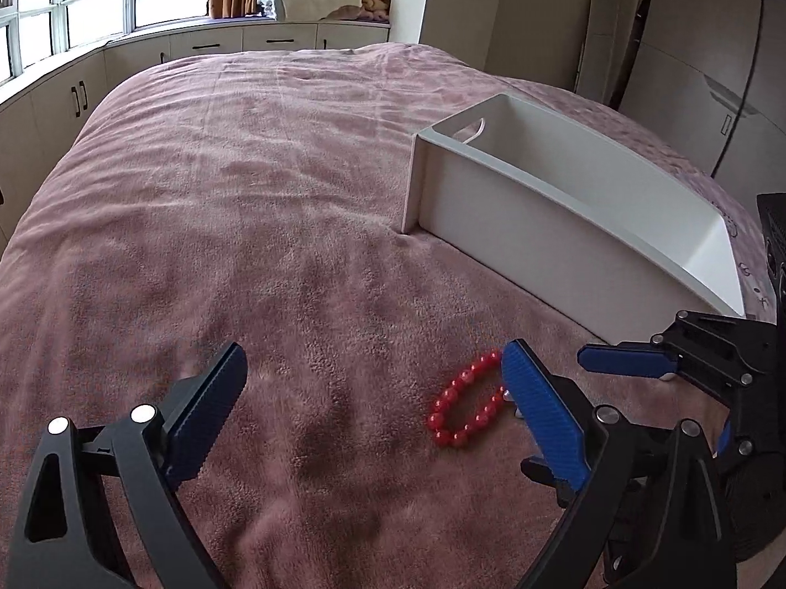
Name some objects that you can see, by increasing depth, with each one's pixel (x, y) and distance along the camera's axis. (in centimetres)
red bead bracelet: [443, 436], 16.5 cm
white storage box: [574, 217], 19.3 cm
white window cabinet: [122, 61], 108.6 cm
white window cabinet: [220, 40], 124.6 cm
white window cabinet: [263, 36], 131.1 cm
white window cabinet: [335, 36], 142.3 cm

